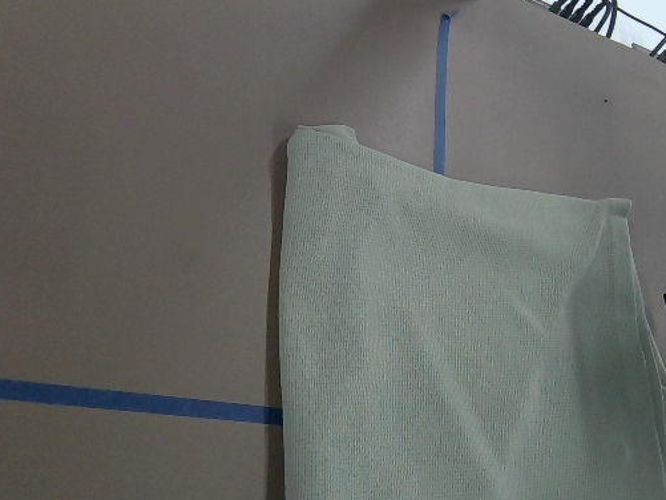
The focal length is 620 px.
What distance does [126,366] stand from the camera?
0.35 metres

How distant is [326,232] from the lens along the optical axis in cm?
42.1

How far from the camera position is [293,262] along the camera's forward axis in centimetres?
40.5

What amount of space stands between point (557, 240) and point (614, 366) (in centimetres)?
11.2

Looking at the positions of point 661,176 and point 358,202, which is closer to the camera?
point 358,202

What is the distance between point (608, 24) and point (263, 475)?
60.4 centimetres

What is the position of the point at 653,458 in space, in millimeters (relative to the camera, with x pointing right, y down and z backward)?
(255, 166, -476)

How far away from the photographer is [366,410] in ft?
1.29

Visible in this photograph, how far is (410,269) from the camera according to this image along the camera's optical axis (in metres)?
0.44

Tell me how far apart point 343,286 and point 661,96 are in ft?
1.42

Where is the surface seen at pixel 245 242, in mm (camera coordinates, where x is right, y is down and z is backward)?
(-56, -5, -398)

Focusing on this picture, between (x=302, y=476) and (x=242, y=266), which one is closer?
(x=302, y=476)

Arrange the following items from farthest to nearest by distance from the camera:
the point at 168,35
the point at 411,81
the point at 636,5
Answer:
1. the point at 636,5
2. the point at 411,81
3. the point at 168,35

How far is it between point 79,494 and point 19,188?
169 millimetres

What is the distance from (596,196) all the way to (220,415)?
38.0 cm

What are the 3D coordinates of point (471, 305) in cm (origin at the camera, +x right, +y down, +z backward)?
(10.2, 4.1, -45.1)

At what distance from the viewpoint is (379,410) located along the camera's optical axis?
1.303ft

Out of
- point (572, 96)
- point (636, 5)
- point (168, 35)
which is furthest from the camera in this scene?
point (636, 5)

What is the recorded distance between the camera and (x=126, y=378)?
1.139ft

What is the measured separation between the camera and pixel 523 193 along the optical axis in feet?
1.66

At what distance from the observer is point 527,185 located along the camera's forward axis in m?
0.51

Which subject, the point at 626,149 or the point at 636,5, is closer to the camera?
the point at 626,149

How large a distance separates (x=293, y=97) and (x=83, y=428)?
253 millimetres
